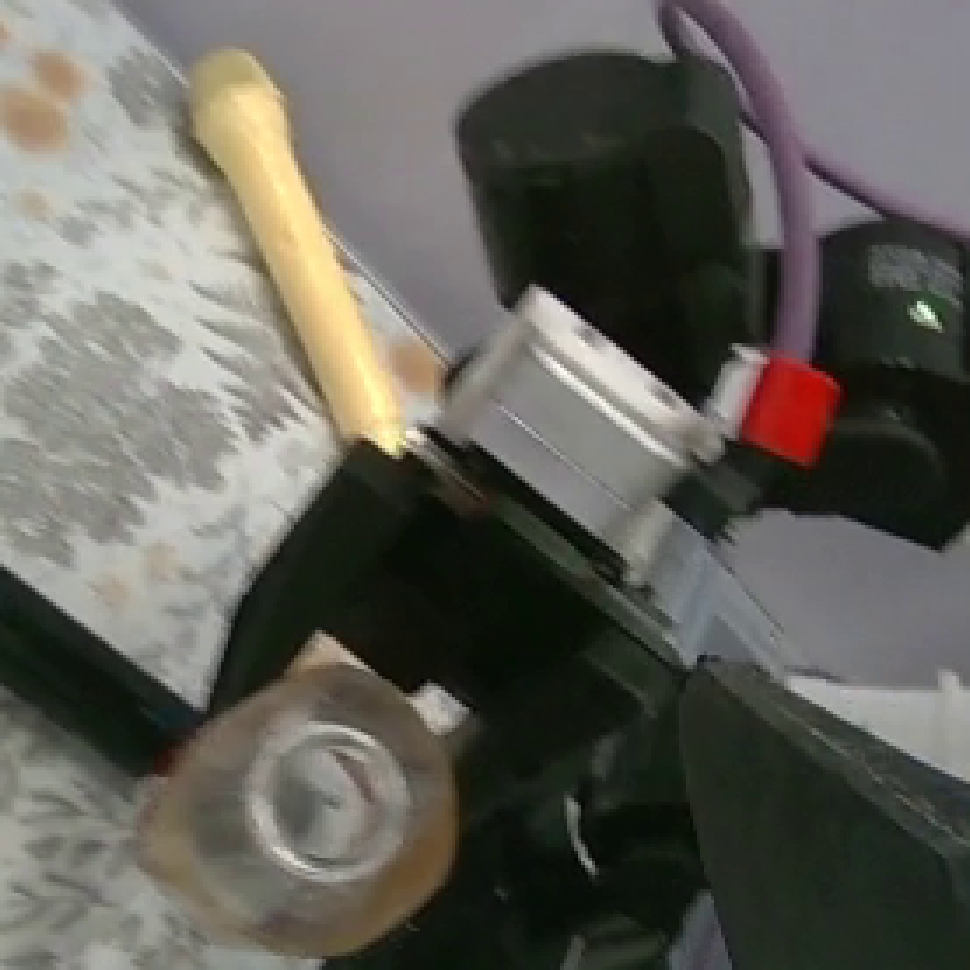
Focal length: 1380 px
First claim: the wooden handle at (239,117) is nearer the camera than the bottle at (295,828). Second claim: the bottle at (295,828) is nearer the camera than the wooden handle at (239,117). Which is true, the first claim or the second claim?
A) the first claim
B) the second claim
B) the second claim
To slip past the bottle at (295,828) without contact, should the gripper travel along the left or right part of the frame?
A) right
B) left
A) right
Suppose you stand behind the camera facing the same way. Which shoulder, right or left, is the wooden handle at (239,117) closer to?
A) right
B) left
B) left
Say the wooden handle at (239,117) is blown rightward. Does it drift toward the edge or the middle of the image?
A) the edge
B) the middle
B) the middle
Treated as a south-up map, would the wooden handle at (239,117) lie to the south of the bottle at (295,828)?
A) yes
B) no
A) yes
